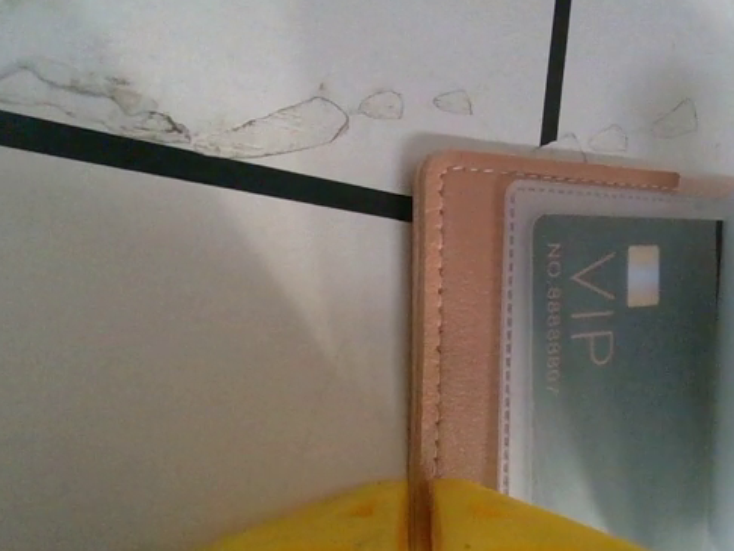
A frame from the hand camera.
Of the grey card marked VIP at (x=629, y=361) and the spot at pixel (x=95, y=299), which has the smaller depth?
the spot at pixel (x=95, y=299)
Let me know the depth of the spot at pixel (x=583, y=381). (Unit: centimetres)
approximately 9.7 cm
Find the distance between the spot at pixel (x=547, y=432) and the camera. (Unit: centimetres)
approximately 9.5 cm
